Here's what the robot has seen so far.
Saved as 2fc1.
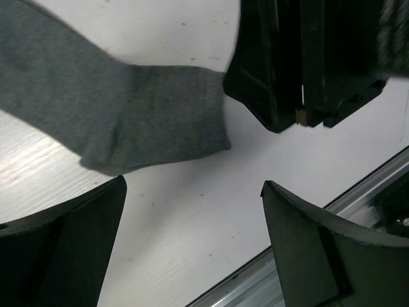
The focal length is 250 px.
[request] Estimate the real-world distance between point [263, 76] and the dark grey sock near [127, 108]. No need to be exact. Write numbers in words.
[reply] five inches
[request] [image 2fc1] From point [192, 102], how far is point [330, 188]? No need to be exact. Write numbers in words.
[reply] seven inches
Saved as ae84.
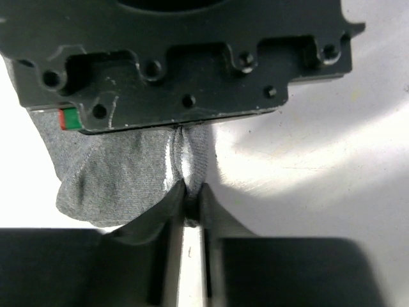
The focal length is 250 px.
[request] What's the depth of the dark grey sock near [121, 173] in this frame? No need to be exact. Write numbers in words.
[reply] seven inches
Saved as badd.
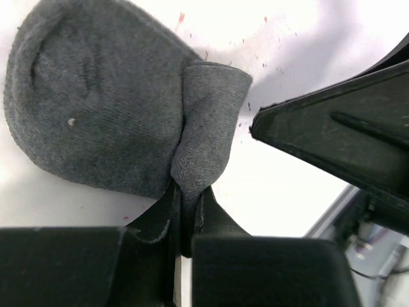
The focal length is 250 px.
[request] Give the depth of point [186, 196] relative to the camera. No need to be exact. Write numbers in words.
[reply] five inches
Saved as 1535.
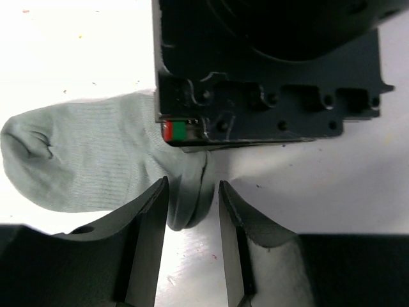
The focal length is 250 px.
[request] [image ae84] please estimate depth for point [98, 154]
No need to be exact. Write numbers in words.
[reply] seven inches
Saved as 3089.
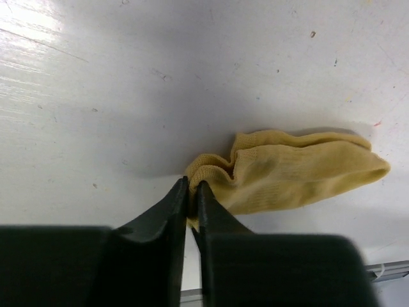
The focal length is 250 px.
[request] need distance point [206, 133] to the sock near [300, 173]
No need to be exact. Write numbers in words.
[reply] three inches
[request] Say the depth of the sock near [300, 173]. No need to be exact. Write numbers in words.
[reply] seven inches
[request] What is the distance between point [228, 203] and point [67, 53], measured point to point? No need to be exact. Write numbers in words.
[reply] five inches
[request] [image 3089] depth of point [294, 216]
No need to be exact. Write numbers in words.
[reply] ten inches
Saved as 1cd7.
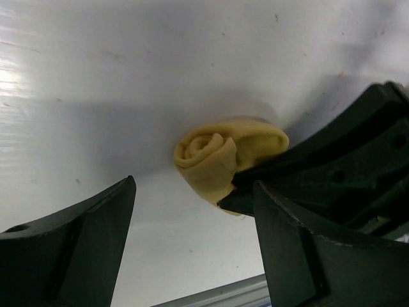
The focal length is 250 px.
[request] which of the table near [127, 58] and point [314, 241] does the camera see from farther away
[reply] the table near [127, 58]
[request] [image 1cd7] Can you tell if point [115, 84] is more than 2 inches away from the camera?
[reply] yep
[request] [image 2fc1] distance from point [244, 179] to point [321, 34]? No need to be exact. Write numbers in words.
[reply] seven inches
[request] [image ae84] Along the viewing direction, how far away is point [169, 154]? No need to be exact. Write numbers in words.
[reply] six inches
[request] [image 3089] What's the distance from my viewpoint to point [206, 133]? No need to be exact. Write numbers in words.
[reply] six inches
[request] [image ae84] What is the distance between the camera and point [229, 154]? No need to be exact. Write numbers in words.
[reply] six inches
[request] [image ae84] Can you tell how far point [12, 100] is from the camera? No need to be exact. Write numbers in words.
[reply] nine inches
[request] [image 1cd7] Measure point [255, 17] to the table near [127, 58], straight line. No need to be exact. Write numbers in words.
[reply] three inches
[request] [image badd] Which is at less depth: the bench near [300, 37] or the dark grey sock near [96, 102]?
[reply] the dark grey sock
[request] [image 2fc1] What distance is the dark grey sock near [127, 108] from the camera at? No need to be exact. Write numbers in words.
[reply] nine inches
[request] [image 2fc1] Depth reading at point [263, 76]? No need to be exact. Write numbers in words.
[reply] six inches
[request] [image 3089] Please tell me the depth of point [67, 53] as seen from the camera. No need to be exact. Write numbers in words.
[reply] four inches
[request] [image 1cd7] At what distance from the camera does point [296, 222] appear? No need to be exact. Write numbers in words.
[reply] three inches
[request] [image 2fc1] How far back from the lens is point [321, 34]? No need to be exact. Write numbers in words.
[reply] four inches
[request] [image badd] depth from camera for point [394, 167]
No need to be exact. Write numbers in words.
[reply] four inches
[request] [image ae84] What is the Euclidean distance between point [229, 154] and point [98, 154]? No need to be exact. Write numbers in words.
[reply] four inches
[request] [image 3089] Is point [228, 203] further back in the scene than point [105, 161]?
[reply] yep
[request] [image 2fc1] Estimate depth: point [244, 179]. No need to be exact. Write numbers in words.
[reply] ten inches
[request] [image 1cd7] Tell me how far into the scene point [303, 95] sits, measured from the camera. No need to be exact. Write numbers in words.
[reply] seven inches
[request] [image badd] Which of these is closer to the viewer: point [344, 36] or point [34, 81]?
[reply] point [34, 81]
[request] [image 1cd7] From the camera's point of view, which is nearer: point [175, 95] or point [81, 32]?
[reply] point [81, 32]
